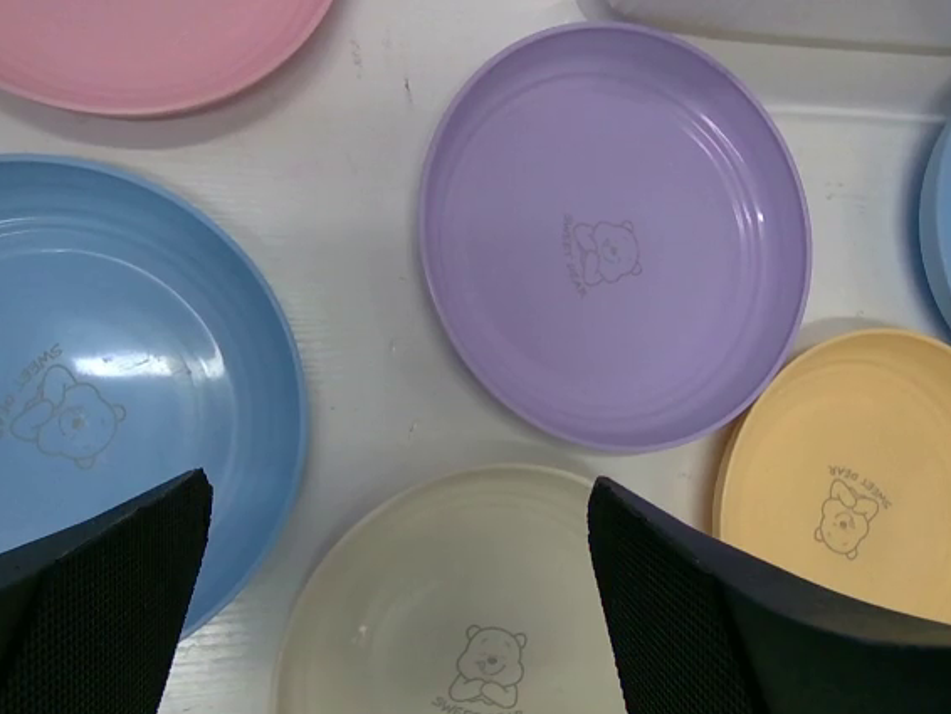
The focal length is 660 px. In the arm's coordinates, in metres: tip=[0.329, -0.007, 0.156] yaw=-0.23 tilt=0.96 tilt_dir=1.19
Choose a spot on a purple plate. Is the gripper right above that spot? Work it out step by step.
Purple plate: at (615, 242)
Where the gripper would land: (340, 467)
Error right in the picture ~ 0.129 m
Error up in the picture ~ 0.110 m
Picture right, in the arm's axes = (cos(yaw), sin(yaw)) = (cos(-0.23), sin(-0.23)) = (0.974, -0.228)
Picture up, in the arm's axes = (-sin(yaw), cos(yaw)) = (0.228, 0.974)
Move = error right * picture right + error up * picture up = 0.129 * (0.974, -0.228) + 0.110 * (0.228, 0.974) = (0.151, 0.078) m
New position = tip + move = (0.329, -0.007) + (0.151, 0.078) = (0.480, 0.071) m
Distance to move = sqrt(0.151**2 + 0.078**2) = 0.170 m
Lined up (within 0.02 m)? 0.170 >= 0.02, so no
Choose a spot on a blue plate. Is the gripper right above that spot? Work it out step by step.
Blue plate: at (89, 348)
Where the gripper would land: (340, 467)
Error right in the picture ~ -0.104 m
Error up in the picture ~ 0.048 m
Picture right, in the arm's axes = (cos(yaw), sin(yaw)) = (cos(-0.23), sin(-0.23)) = (0.974, -0.228)
Picture up, in the arm's axes = (-sin(yaw), cos(yaw)) = (0.228, 0.974)
Move = error right * picture right + error up * picture up = -0.104 * (0.974, -0.228) + 0.048 * (0.228, 0.974) = (-0.090, 0.070) m
New position = tip + move = (0.329, -0.007) + (-0.090, 0.070) = (0.239, 0.063) m
Distance to move = sqrt((-0.090)**2 + 0.070**2) = 0.114 m
Lined up (within 0.02 m)? 0.114 >= 0.02, so no
